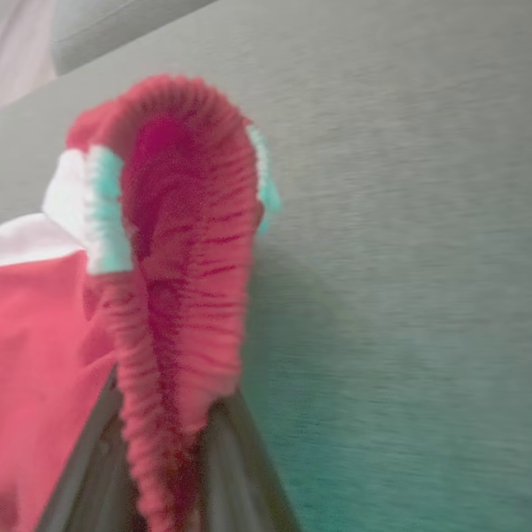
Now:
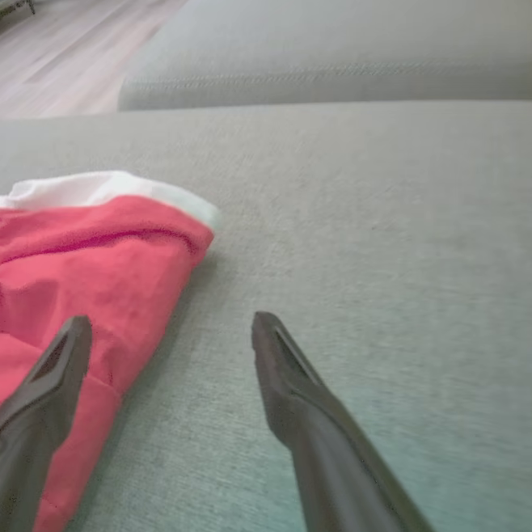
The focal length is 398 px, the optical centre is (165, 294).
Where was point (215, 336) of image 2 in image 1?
hidden
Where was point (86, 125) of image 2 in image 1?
[12, 116]
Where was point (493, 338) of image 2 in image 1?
[363, 235]
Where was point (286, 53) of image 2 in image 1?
out of view
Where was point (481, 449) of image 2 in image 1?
[349, 354]
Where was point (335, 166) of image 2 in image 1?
[221, 83]
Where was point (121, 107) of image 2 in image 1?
[59, 71]
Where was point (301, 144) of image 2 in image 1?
[191, 67]
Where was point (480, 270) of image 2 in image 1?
[354, 161]
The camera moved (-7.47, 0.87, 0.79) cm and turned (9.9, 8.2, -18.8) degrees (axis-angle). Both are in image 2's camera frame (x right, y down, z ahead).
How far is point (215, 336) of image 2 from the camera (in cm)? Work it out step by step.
In image 1: hidden, so can't triangulate
Estimated depth ≈ 18.1 cm
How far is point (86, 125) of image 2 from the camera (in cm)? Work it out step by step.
In image 1: (12, 116)
Lens distortion: small
With the camera's turn undone = (12, 116) rotated by (-9.9, -8.2, 18.8) degrees = (13, 138)
Disparity in x = 13 - 86 = -73 px
Pixels from centre = 13 - 165 = -152 px
Depth = (focal length * move right - pixels from centre * move ahead) / disparity = (398 * (-7.47) - (-152) * 0.79) / (-73) = (-2973.06 - (-120.08)) / (-73) = -2852.98 / (-73) = 39.1 cm
